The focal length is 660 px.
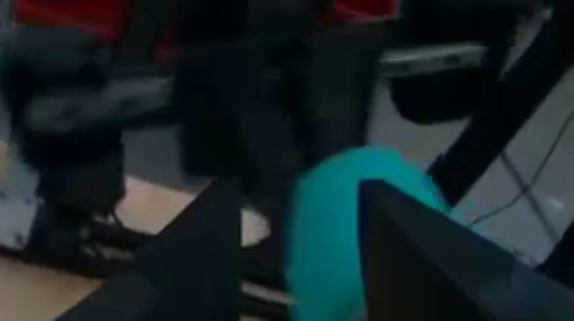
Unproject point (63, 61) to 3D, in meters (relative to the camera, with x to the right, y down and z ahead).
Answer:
(-0.077, -0.034, 0.217)

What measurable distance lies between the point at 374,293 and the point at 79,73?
153 millimetres

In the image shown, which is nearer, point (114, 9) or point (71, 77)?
point (71, 77)

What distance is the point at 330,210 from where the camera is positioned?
0.192 metres

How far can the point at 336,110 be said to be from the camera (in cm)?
21.3

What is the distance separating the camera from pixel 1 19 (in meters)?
1.931

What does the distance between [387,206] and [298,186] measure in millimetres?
112

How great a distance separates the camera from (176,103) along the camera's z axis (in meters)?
0.225

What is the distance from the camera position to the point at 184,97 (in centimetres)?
22.3

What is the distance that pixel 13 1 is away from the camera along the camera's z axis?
183.3cm

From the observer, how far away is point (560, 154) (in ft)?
12.193

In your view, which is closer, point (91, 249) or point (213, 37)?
point (213, 37)

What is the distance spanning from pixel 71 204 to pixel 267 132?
601 millimetres

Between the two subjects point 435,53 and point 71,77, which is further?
point 435,53

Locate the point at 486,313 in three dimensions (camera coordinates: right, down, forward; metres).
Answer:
(0.019, 0.014, 0.066)

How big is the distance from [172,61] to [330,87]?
55 mm

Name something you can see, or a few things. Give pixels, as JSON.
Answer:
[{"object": "roll", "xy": [344, 253]}]

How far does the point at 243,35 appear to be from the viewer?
0.739 ft
